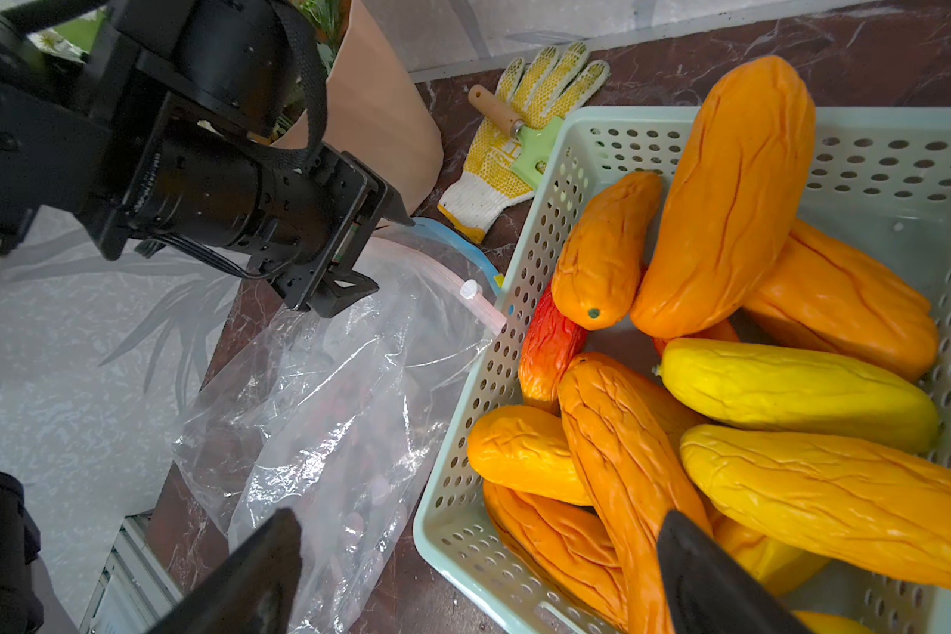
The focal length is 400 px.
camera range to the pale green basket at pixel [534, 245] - 326 mm
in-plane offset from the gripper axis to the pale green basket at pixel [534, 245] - 46 mm to the right, 24 mm down
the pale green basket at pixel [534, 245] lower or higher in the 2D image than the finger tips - higher
